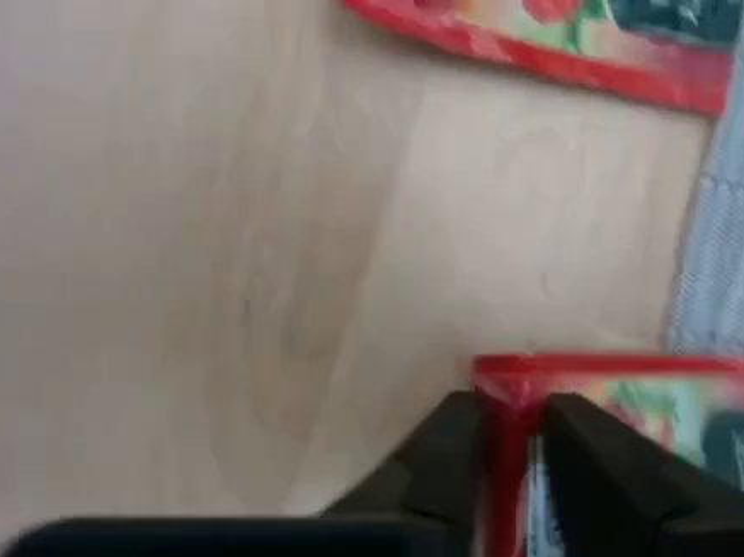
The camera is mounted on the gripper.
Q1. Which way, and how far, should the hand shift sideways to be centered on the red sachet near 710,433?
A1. Right by 4.1 centimetres.

